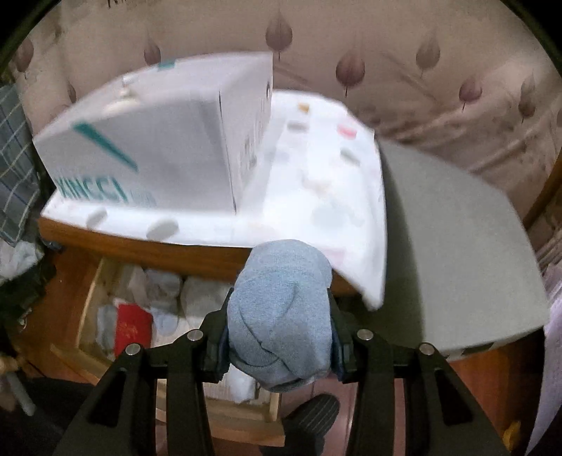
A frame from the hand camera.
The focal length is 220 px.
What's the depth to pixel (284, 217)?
About 0.196 meters
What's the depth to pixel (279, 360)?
About 0.076 meters
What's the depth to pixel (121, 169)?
About 0.154 meters
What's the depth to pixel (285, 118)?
About 0.327 meters
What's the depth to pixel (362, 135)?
About 0.324 meters
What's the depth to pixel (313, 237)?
About 0.185 meters
